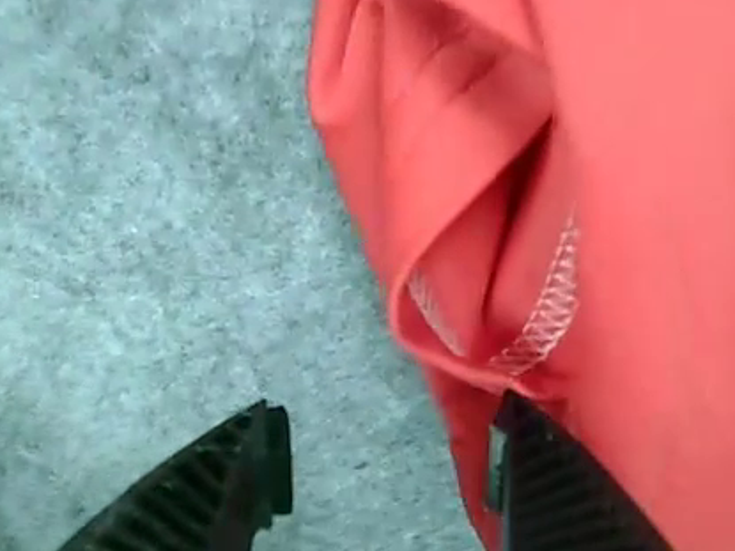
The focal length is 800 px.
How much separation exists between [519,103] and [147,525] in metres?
0.082

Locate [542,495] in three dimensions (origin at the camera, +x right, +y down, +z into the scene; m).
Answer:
(0.024, 0.029, 0.107)

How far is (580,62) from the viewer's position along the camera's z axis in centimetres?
11.1

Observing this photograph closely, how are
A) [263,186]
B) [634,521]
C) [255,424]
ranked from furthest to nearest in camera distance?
[263,186], [255,424], [634,521]

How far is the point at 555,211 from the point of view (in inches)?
5.21

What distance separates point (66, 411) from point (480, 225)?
99mm

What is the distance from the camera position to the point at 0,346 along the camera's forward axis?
166 mm

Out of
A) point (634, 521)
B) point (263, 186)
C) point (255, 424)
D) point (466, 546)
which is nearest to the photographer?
point (634, 521)

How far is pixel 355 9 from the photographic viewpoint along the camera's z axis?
0.132m

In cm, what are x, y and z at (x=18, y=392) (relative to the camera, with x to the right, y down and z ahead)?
(-7.5, 2.5, 17.0)

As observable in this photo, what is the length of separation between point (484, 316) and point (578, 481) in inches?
1.71

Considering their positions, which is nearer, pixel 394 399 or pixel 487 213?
pixel 487 213

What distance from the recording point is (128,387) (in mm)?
170

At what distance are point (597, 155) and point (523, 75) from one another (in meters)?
0.020

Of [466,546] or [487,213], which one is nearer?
[487,213]

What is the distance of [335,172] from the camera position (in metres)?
0.147

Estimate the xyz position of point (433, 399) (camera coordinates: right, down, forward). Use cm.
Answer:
(1.4, 2.7, 17.1)

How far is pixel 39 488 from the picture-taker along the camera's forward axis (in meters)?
0.181

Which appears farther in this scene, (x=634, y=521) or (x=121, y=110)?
(x=121, y=110)

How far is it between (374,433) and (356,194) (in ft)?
0.189

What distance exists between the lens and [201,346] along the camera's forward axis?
0.166 meters

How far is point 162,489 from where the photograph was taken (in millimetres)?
107

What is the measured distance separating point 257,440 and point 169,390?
5.4 centimetres
